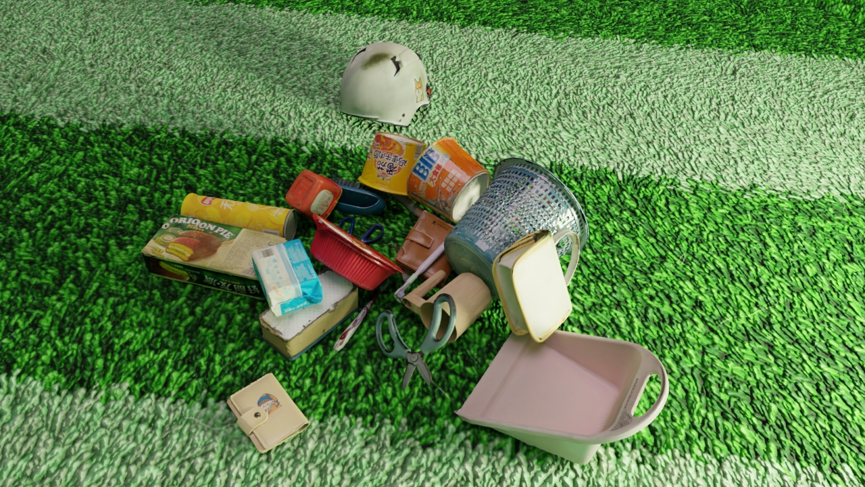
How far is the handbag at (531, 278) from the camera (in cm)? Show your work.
Opposite edges: (538, 231), (538, 342)
Real size parallel to the image plane ≈ 18.9 cm
Size in the image = 342 − 231 = 111 px
Focal length ≈ 620 px
Distance = focal length × real size / size in the image = 620 × 18.9 / 111 = 105.6 cm
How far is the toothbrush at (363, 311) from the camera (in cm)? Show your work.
Opposite edges: (387, 280), (334, 350)
Real size parallel to the image plane ≈ 15.6 cm
Size in the image = √((387 − 334)² + (350 − 280)²) = 88 px
Distance = focal length × real size / size in the image = 620 × 15.6 / 88 = 109.9 cm
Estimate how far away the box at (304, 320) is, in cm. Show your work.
Opposite edges: (269, 343), (349, 281)
Real size parallel to the image plane ≈ 17.4 cm
Size in the image = √((349 − 269)² + (343 − 281)²) = 101 px
Distance = focal length × real size / size in the image = 620 × 17.4 / 101 = 106.8 cm
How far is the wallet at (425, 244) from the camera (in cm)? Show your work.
Opposite edges: (423, 210), (423, 278)
Real size parallel to the image plane ≈ 13.2 cm
Size in the image = 278 − 210 = 68 px
Distance = focal length × real size / size in the image = 620 × 13.2 / 68 = 120.4 cm
